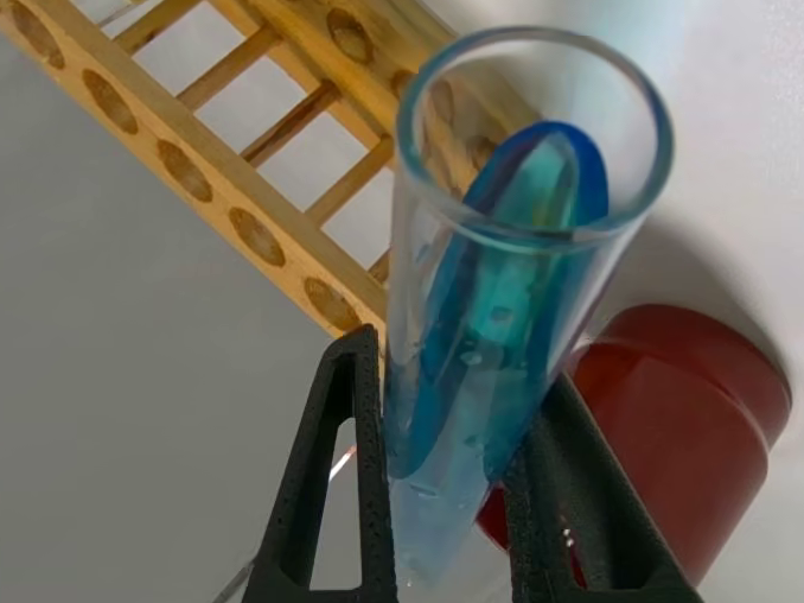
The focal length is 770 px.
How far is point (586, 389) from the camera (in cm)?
25.0
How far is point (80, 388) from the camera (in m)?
0.404
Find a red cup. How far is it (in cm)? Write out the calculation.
Location: (683, 388)
Opposite edges: (635, 306), (749, 502)
Size in pixels = √((749 − 635)² + (502 − 306)²) = 227 px
Real size ≈ 7.4 cm
Distance from the camera = focal length × real size / size in pixels = 770 × 7.4 / 227 = 25.1 cm
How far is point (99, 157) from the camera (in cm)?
43.1
